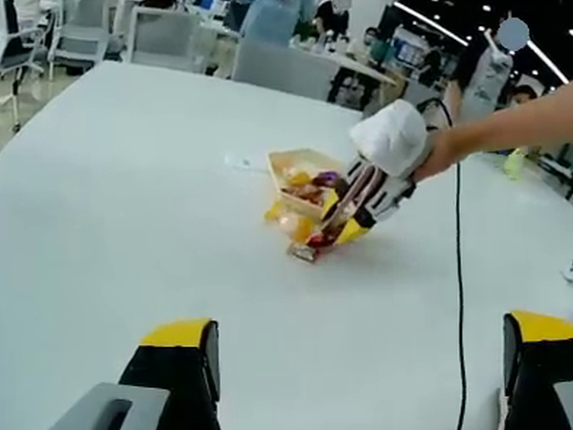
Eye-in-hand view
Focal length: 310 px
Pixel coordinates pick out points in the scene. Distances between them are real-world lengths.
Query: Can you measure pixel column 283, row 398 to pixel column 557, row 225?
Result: 119 cm.
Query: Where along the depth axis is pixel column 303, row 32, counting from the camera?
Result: 280 cm.
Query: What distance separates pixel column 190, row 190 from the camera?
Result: 47 cm.
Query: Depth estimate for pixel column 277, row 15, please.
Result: 188 cm.
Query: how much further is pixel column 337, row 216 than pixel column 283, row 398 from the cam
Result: 16 cm.
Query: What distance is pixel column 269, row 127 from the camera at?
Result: 76 cm.
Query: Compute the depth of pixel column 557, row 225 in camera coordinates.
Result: 84 cm.
